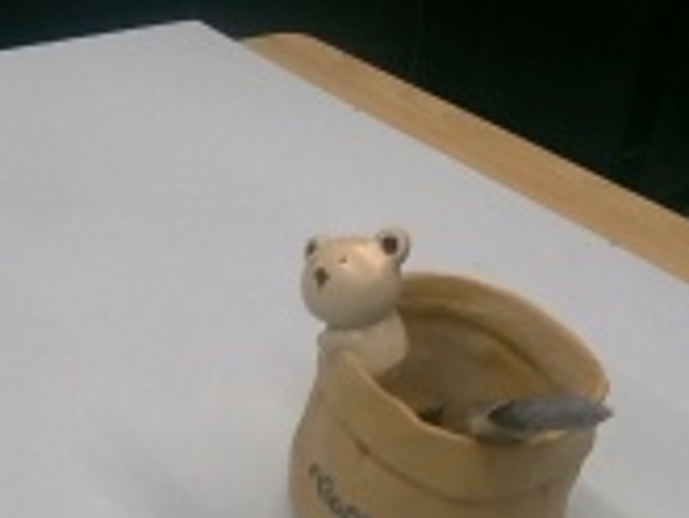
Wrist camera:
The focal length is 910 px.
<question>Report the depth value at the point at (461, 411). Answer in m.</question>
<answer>0.298 meters.</answer>
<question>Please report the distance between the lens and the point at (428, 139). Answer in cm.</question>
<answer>60.6 centimeters.</answer>
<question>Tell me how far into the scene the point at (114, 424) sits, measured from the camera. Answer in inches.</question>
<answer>12.7 inches.</answer>
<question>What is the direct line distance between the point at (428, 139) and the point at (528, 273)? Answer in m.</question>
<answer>0.192 meters.</answer>
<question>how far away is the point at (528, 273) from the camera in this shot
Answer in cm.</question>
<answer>43.8 centimeters.</answer>
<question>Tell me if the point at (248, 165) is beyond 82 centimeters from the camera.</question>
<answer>No.</answer>
